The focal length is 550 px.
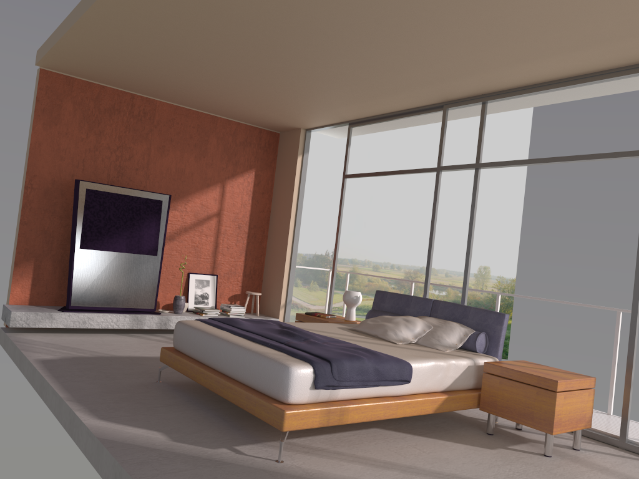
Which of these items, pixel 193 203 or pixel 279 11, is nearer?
pixel 279 11

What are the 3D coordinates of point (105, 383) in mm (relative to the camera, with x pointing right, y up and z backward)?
(-1791, -1202, -4624)

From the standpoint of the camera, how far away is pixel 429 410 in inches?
162

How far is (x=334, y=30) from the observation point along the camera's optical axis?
466 cm

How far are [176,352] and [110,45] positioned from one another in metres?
3.22

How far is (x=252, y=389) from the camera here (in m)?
3.74

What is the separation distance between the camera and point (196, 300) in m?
7.98

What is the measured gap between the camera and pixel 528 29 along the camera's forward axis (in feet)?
13.9

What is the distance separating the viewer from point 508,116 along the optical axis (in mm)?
25149

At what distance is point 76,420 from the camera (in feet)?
12.3

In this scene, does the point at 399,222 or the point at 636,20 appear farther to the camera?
the point at 399,222

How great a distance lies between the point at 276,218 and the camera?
340 inches

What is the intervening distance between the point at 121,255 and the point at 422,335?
13.0ft

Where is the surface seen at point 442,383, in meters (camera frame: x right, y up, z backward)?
(0.95, -1.11, -4.29)

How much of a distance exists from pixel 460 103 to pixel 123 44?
360 centimetres

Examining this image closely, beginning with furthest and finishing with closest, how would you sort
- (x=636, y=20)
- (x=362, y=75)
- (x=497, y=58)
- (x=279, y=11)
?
1. (x=362, y=75)
2. (x=497, y=58)
3. (x=279, y=11)
4. (x=636, y=20)

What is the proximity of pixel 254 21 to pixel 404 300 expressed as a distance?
10.2 ft

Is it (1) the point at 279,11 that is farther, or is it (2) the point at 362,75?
(2) the point at 362,75

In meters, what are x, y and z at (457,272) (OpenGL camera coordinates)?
(6.21, -1.48, -24.96)

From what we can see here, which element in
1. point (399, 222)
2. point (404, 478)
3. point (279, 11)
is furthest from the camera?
point (399, 222)

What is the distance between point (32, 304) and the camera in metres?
6.75

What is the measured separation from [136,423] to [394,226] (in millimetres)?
21990

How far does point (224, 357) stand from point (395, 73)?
326 cm
